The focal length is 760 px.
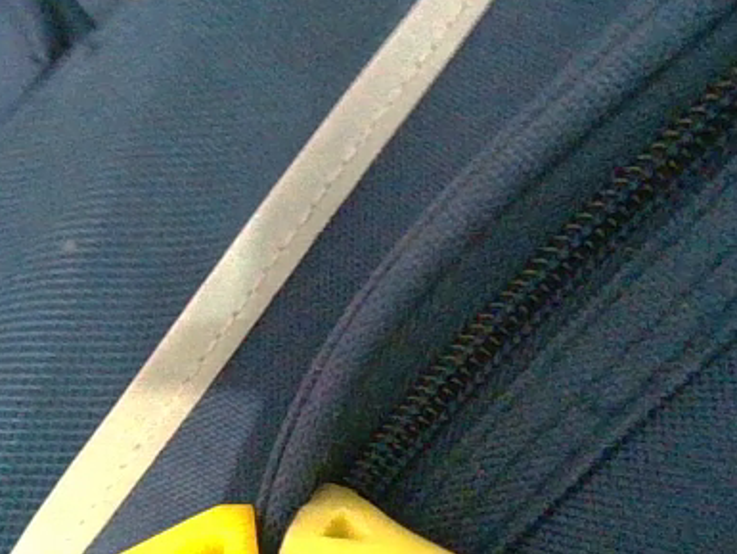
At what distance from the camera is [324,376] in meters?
0.087

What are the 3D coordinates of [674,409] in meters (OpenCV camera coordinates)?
(0.035, 0.015, 0.093)

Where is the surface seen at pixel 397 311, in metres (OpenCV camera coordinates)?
(0.003, 0.004, 0.086)

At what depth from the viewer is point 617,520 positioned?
0.093m

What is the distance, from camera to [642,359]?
0.303ft

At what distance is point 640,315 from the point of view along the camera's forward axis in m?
0.094

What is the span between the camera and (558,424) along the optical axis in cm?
9.4

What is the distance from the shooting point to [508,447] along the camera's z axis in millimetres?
95

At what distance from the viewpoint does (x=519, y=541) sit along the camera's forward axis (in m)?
0.094

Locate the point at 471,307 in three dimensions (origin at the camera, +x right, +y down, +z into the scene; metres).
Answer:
(0.012, 0.004, 0.094)

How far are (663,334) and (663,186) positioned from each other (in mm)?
17

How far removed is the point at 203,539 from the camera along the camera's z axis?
0.258 feet

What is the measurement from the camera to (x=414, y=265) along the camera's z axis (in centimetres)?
8.6
